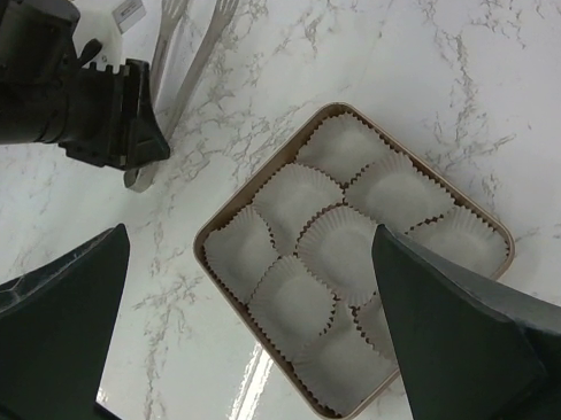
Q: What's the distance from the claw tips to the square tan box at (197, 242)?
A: 9.5 in
